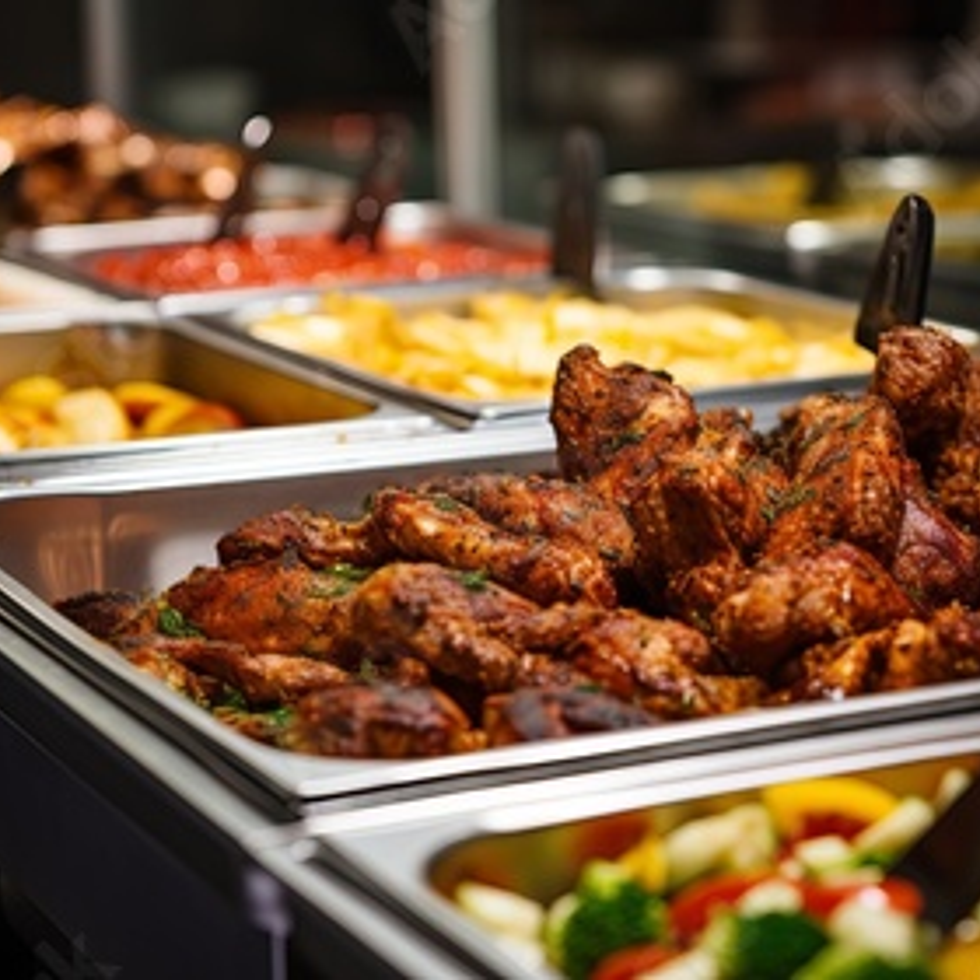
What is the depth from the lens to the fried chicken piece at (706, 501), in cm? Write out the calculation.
Edges: (760, 442), (642, 585)
True span across the line of sight ≈ 15.7 cm
Span in pixels = √((760 − 642)² + (585 − 442)²) = 185 px
Focal length ≈ 2570 px
Depth = focal length × true span / span in pixels = 2570 × 15.7 / 185 = 218.1 cm
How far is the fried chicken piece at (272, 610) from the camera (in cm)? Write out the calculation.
Edges: (164, 596), (349, 618)
True span across the line of sight ≈ 16.5 cm
Span in pixels = √((349 − 164)² + (618 − 596)²) = 186 px
Depth = focal length × true span / span in pixels = 2570 × 16.5 / 186 = 228.0 cm
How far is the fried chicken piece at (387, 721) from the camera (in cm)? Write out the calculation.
Edges: (290, 732), (479, 733)
True span across the line of sight ≈ 13.5 cm
Span in pixels = √((479 − 290)² + (733 − 732)²) = 189 px
Depth = focal length × true span / span in pixels = 2570 × 13.5 / 189 = 183.6 cm
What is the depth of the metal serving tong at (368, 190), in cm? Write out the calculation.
Edges: (402, 116), (358, 240)
True span across the line of sight ≈ 23.7 cm
Span in pixels = √((402 − 358)² + (240 − 116)²) = 132 px
Depth = focal length × true span / span in pixels = 2570 × 23.7 / 132 = 461.4 cm
